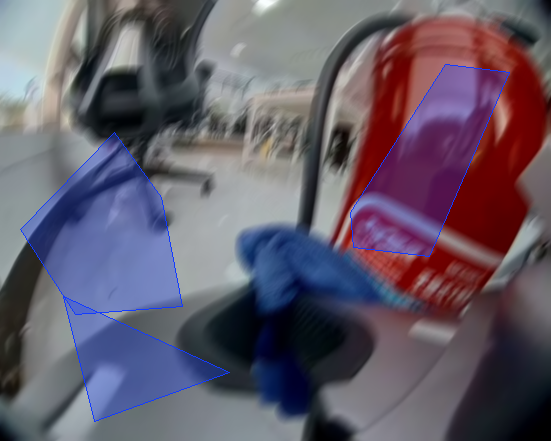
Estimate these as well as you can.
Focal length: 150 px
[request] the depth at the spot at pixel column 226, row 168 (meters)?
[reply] The spot at pixel column 226, row 168 appears at a camera distance of 1.33 metres.
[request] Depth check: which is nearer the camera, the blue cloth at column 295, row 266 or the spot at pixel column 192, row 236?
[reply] Checking the blue cloth at column 295, row 266 against the spot at pixel column 192, row 236, the one with less depth is the blue cloth at column 295, row 266.
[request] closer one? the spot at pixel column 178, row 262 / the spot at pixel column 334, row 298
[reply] Comparing the spot at pixel column 178, row 262 and the spot at pixel column 334, row 298, the smaller distance from the camera belongs to the spot at pixel column 334, row 298.
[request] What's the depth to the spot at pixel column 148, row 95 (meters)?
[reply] The camera is separated from the spot at pixel column 148, row 95 by 0.25 metres.
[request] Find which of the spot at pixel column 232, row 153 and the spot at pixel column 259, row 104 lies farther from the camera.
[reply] Between the spot at pixel column 259, row 104 and the spot at pixel column 232, row 153, the one that lies farther from the camera is the spot at pixel column 232, row 153.
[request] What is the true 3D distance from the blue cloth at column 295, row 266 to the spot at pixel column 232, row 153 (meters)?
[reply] The spot at pixel column 232, row 153 lies at a distance from the blue cloth at column 295, row 266 of about 2.75 metres.
